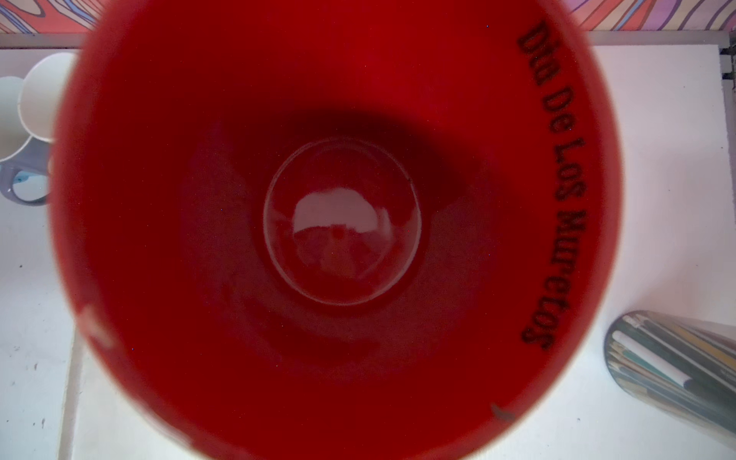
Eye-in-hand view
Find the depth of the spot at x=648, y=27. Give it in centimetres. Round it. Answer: 32 centimetres
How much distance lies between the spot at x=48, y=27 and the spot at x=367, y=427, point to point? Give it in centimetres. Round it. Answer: 65 centimetres
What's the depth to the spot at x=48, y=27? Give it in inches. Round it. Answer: 15 inches
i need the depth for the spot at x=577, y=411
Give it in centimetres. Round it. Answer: 27 centimetres
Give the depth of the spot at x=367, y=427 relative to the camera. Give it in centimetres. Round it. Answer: 6 centimetres
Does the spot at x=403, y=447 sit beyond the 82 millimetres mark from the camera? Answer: no
